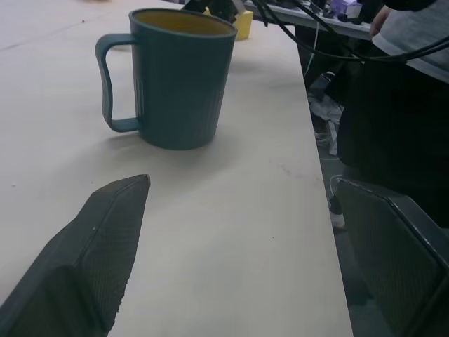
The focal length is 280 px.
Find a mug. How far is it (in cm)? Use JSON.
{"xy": [167, 88], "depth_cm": 20.6}
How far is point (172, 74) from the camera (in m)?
0.199
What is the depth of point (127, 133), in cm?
24.9
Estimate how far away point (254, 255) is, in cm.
16.9
